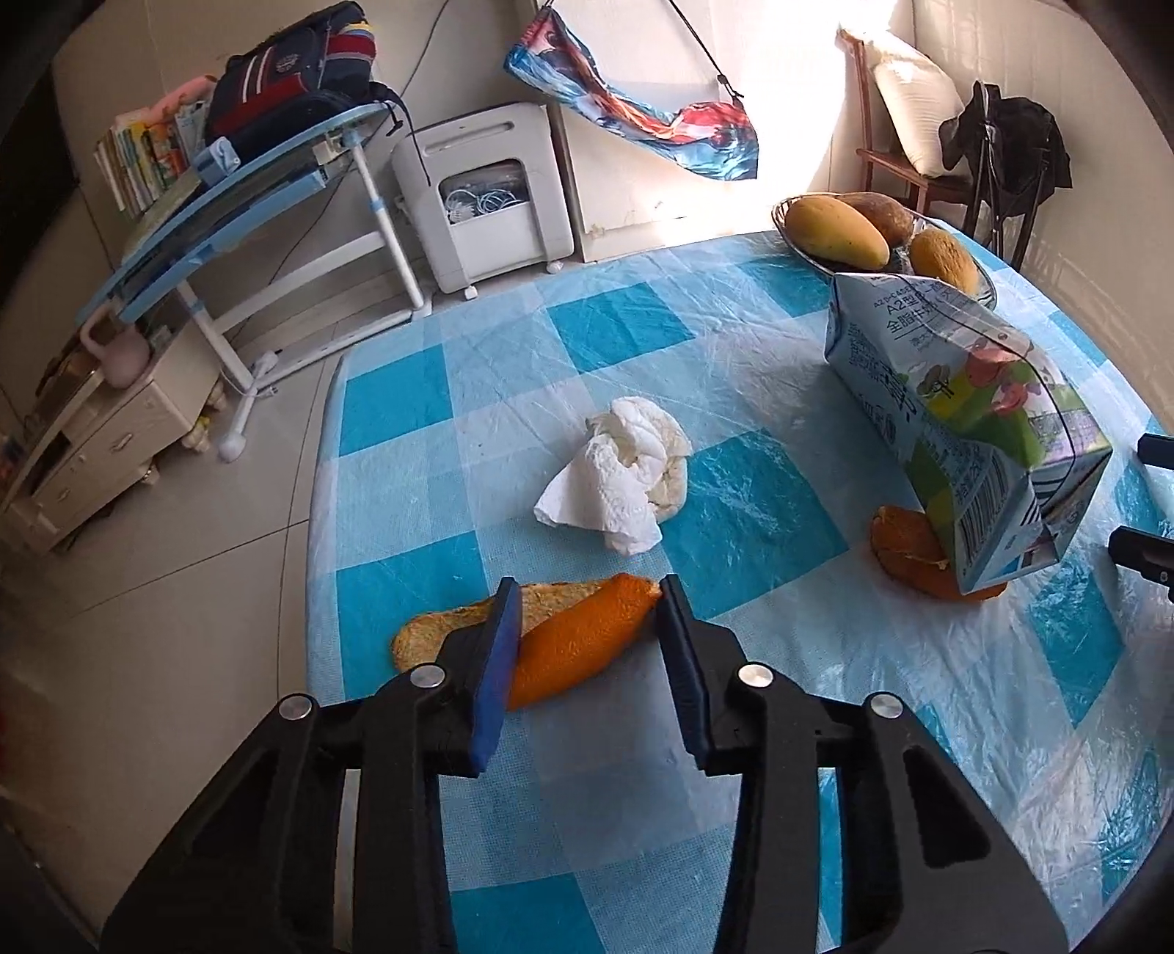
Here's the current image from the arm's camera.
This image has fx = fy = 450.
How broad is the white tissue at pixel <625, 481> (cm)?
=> 3.5 centimetres.
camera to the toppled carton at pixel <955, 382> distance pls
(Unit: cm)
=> 9.0 centimetres.
